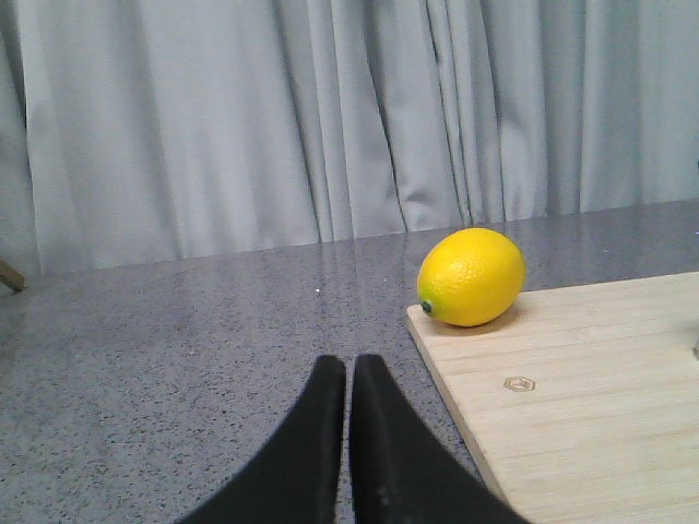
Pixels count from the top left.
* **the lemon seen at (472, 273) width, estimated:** 68 millimetres
